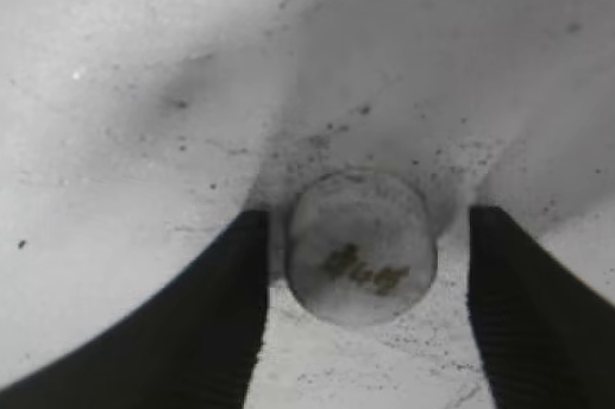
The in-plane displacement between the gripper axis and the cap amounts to 0.002m left and 0.012m up.
